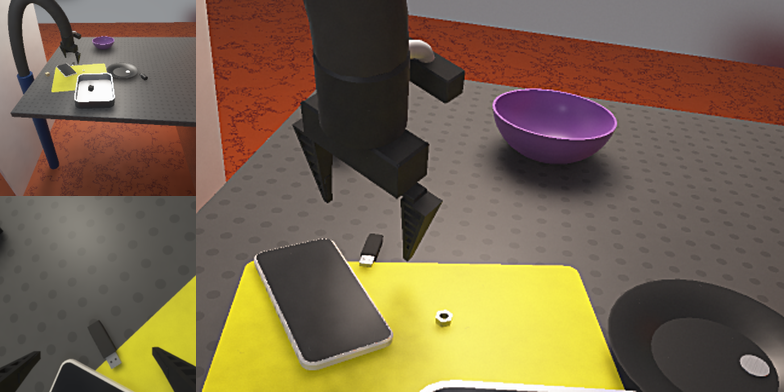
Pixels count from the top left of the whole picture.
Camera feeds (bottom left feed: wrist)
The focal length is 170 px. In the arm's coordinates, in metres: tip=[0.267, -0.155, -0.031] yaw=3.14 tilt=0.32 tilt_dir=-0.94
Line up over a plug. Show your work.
Plug: at (104, 343)
Going straight down, the gripper lands at: (102, 349)
Error right in the picture ≈ 0.002 m
Error up in the picture ≈ 0.005 m
Picture right, in the arm's axes = (cos(yaw), sin(yaw)) = (cos(3.14), sin(3.14)) = (-1.000, 0.002)
Picture up, in the arm's axes = (-sin(yaw), cos(yaw)) = (-0.002, -1.000)
Move = error right · picture right + error up · picture up = 0.002 · (-1.000, 0.002) + 0.005 · (-0.002, -1.000) = (-0.002, -0.005) m
New position = tip + move = (0.267, -0.155) + (-0.002, -0.005) = (0.265, -0.160) m
Length of the move = √((-0.002)² + (-0.005)²) = 0.005 m
Lined up before moving (within 0.02 m)? 0.005 < 0.02, so yes
